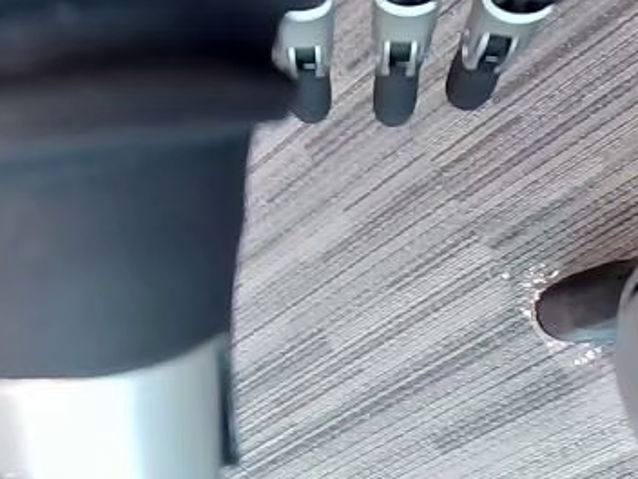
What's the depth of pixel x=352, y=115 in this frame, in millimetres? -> 653 mm.
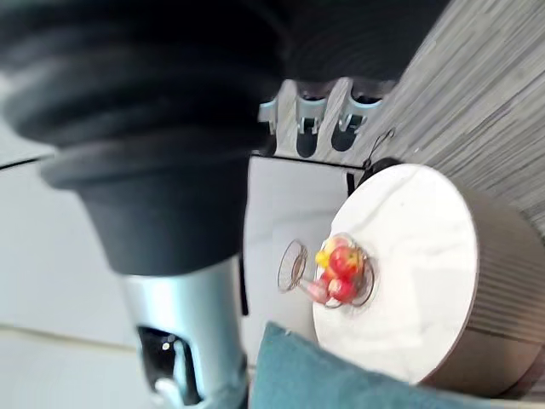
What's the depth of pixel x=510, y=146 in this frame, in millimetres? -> 740 mm.
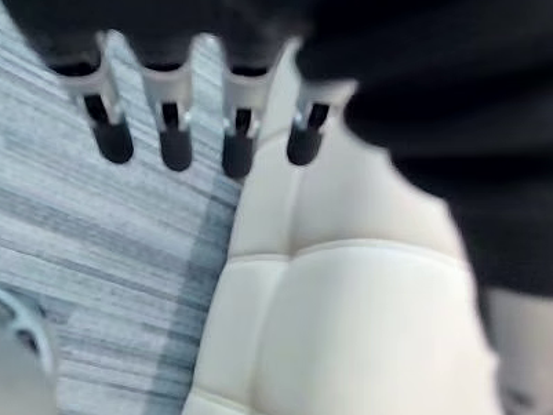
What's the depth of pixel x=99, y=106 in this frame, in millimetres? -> 139 mm.
